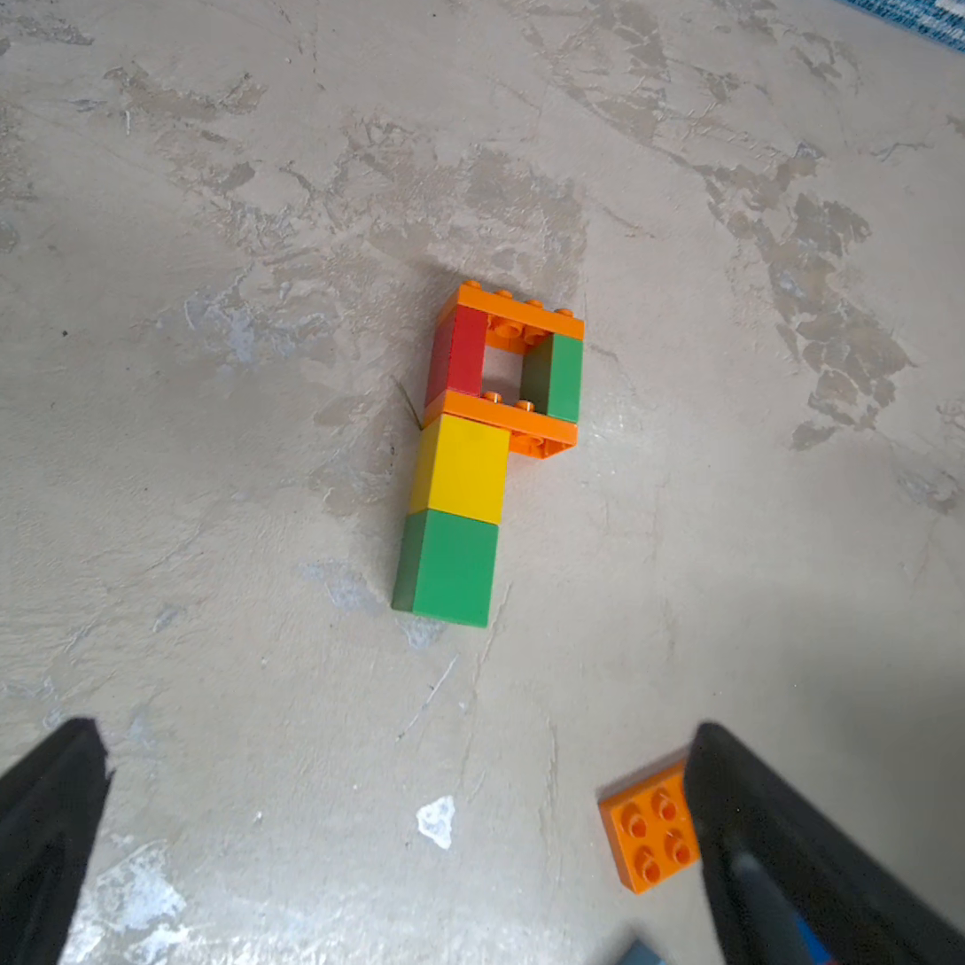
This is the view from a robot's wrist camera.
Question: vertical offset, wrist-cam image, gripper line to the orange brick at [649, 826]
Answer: Down: 16.6 cm

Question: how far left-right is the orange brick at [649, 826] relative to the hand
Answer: Right: 10.4 cm

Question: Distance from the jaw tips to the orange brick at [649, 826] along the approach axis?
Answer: 8.7 cm

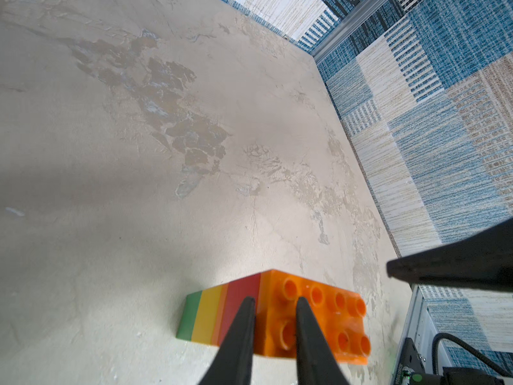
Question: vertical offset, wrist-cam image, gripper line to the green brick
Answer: Down: 7.8 cm

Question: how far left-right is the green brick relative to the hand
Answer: Left: 7.0 cm

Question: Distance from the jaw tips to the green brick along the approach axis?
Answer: 4.4 cm

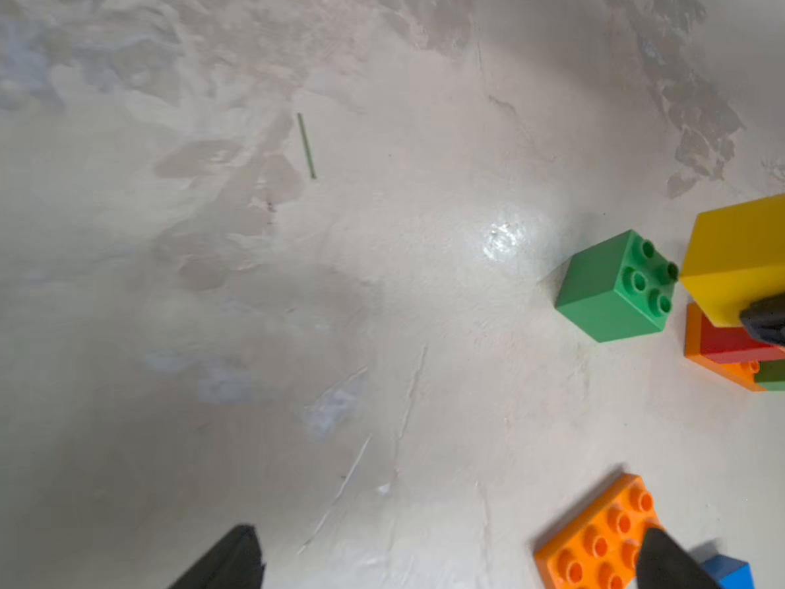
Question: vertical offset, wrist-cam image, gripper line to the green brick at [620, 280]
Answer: Up: 1.0 cm

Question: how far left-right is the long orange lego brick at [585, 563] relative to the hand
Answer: Right: 5.5 cm

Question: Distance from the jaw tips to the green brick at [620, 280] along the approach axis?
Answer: 10.9 cm

